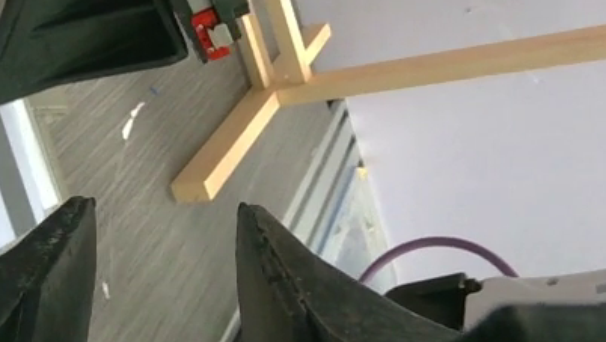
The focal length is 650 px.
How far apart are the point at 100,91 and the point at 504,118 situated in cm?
42.6

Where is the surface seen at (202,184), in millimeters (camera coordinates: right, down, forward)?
(-56, 7, 356)

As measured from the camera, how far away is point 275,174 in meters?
0.500

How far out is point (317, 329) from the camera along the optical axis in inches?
3.08

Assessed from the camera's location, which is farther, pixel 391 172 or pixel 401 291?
pixel 391 172

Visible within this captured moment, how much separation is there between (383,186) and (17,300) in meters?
0.642

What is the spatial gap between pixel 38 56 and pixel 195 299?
200 mm

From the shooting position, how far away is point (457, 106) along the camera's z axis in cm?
63.8

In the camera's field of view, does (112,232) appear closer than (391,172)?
Yes

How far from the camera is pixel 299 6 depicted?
2.006 ft

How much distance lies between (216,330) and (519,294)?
0.169 m

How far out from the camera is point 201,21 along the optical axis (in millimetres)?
200

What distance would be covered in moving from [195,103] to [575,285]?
224mm

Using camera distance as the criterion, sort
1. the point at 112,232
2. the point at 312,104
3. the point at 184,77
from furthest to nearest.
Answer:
the point at 312,104 → the point at 184,77 → the point at 112,232

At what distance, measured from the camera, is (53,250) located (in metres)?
0.104

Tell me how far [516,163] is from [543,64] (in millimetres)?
265

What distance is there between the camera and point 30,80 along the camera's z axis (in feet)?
0.730

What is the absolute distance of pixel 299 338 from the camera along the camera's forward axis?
7.7cm

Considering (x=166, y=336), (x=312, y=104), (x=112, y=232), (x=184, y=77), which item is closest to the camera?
(x=112, y=232)

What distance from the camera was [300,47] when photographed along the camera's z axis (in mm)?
444

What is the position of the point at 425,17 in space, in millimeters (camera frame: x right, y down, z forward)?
(104, -135, 594)

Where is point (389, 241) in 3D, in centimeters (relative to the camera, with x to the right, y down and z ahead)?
(9.0, 7.7, 75.1)

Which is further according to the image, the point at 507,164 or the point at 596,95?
the point at 507,164
